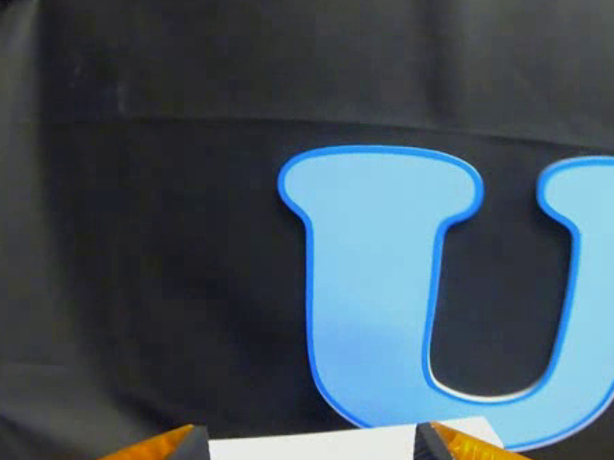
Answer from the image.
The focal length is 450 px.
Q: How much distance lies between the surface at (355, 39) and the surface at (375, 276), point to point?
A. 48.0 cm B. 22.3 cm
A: B.
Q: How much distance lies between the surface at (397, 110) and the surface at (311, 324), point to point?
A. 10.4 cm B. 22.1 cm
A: B.
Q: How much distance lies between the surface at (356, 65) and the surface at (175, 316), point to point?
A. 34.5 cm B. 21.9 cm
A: A.
